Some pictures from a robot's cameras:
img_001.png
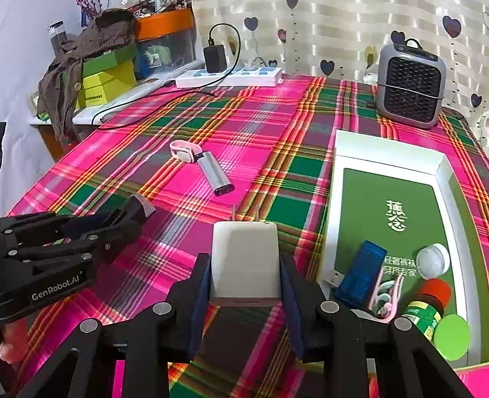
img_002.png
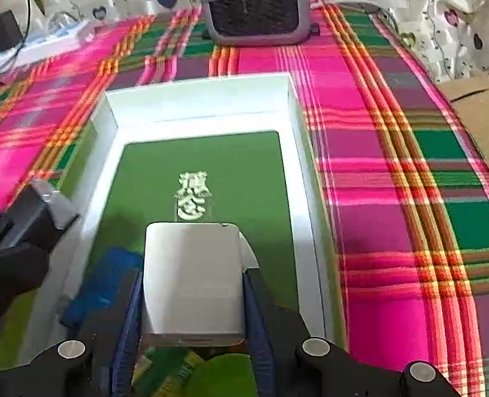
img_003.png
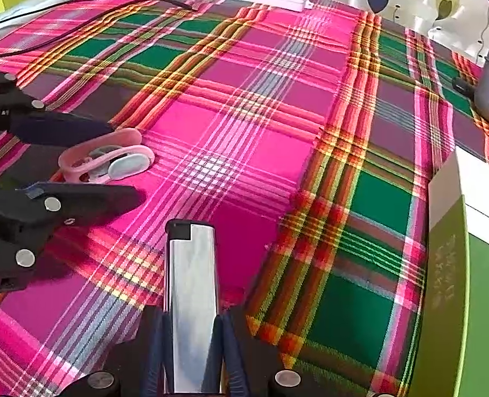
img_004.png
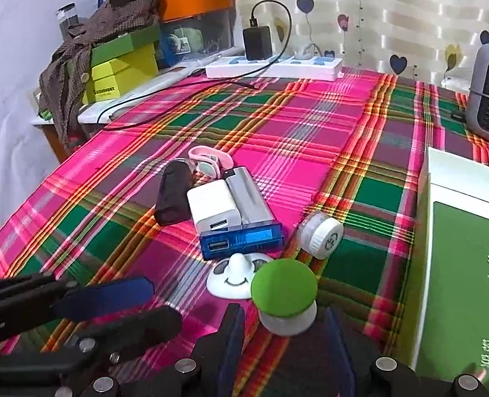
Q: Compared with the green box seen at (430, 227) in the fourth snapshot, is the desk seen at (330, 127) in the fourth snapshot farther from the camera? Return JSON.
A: {"answer": true}
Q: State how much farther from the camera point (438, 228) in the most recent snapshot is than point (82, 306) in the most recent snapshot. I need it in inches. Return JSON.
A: {"answer_in": 1.7}
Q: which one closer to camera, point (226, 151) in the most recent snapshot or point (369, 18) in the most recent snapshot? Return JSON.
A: {"answer": "point (226, 151) in the most recent snapshot"}
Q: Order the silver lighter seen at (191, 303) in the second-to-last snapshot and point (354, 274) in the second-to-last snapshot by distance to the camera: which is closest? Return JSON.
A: {"answer": "silver lighter seen at (191, 303) in the second-to-last snapshot"}
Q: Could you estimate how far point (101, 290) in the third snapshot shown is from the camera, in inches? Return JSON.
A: {"answer_in": 5.2}
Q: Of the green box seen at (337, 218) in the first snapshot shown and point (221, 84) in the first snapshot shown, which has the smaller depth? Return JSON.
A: {"answer": "green box seen at (337, 218) in the first snapshot shown"}
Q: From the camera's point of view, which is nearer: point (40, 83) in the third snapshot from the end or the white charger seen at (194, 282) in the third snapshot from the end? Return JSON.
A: {"answer": "white charger seen at (194, 282) in the third snapshot from the end"}
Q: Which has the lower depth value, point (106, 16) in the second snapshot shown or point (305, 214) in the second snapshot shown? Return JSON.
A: {"answer": "point (305, 214) in the second snapshot shown"}
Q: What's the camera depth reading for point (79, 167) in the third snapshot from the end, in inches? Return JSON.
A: {"answer_in": 8.5}
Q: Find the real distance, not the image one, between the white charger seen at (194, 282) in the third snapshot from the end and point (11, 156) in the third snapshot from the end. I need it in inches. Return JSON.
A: {"answer_in": 10.8}
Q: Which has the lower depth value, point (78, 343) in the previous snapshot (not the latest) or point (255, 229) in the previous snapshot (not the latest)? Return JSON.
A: {"answer": "point (78, 343) in the previous snapshot (not the latest)"}
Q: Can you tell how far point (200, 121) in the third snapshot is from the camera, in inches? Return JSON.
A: {"answer_in": 8.1}
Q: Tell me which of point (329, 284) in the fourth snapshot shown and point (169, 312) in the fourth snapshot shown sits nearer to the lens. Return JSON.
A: {"answer": "point (169, 312) in the fourth snapshot shown"}
